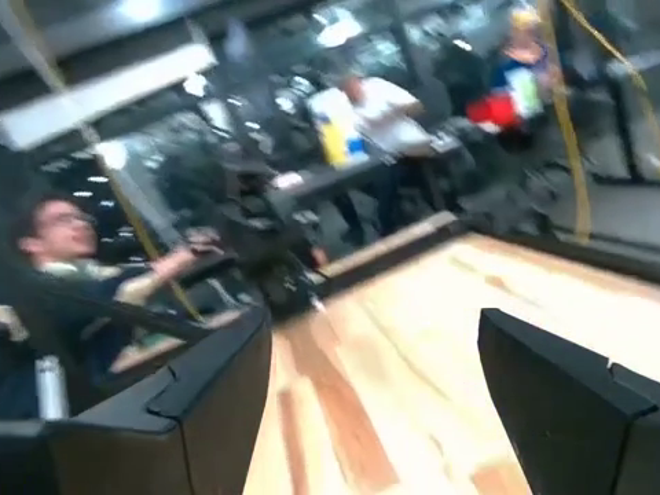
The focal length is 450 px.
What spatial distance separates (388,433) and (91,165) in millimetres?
3267

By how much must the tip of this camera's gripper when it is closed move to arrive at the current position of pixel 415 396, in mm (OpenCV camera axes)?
(73, 129, 329)

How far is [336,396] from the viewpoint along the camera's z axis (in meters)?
0.493

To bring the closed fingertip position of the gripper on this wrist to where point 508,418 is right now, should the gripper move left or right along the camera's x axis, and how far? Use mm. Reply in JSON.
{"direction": "right", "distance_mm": 24}

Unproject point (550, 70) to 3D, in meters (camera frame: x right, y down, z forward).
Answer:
(1.504, -1.203, 2.995)

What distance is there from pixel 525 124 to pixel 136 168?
2.731 metres

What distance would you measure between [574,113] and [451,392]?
3.479m

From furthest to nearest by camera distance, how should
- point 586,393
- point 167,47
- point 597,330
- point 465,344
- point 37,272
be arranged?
point 167,47
point 37,272
point 465,344
point 597,330
point 586,393

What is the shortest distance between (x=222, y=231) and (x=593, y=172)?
364.2cm

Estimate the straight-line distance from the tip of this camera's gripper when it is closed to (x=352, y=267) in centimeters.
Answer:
72.8

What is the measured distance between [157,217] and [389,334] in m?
2.979

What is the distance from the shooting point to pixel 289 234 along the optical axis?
0.627m

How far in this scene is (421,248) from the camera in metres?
0.830

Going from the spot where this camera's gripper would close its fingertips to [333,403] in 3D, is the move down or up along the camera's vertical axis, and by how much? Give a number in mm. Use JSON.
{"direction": "down", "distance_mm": 150}

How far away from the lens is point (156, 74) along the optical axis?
300.3 centimetres

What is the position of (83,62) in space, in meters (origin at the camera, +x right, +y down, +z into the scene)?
(-1.601, -1.200, 2.906)

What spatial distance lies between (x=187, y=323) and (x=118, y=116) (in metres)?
2.821

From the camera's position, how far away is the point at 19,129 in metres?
2.973

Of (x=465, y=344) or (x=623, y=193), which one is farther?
(x=623, y=193)

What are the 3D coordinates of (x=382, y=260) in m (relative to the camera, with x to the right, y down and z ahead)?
(0.099, 0.024, 0.827)

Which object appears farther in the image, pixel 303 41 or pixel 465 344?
pixel 303 41

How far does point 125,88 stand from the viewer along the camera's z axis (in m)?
2.992

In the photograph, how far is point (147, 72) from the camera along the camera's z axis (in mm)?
2991

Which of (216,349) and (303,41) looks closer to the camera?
(216,349)

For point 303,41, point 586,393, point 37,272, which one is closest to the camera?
point 586,393

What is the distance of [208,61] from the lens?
3050 mm

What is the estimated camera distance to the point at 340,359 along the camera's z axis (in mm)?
567
